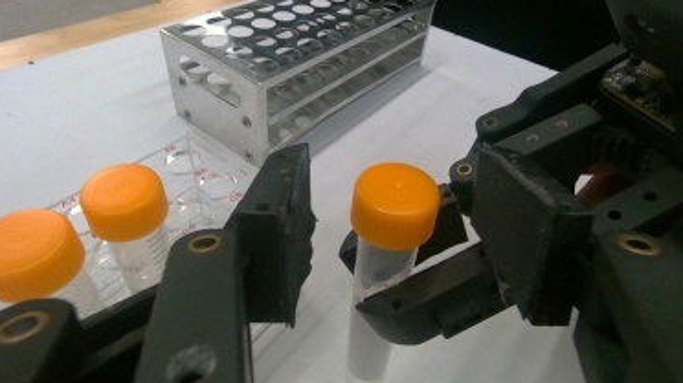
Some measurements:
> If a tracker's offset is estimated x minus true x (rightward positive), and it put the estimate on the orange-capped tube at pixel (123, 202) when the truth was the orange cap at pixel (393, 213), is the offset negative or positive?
negative
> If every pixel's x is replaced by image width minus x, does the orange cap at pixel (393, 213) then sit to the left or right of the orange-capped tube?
left
